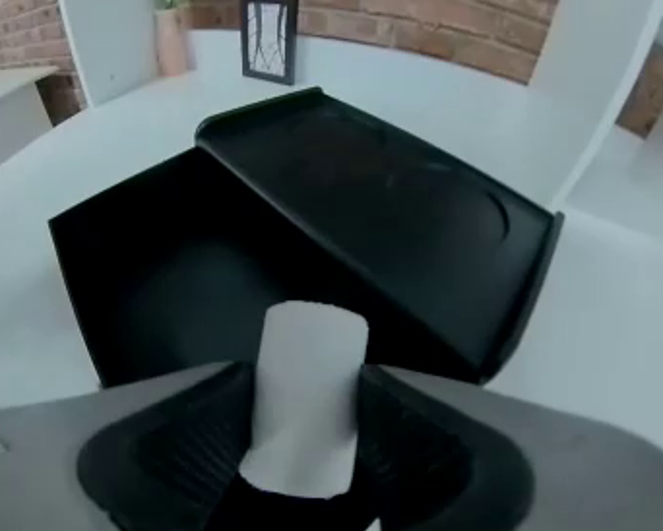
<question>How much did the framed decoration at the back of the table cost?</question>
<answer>Can't tell from the photo.</answer>
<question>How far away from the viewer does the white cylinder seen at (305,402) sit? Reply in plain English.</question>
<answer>Depth: 10.9 cm.</answer>
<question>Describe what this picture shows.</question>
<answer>A gripper with dark fingers holds a pale, roughly cylindrical object in front of a black container on a white surface. A black lid-like panel lies at an angle across part of the container. Behind them are a small dark frame, a pinkish vase and a brick wall.</answer>
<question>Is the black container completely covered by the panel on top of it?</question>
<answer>No, part of the container is open.</answer>
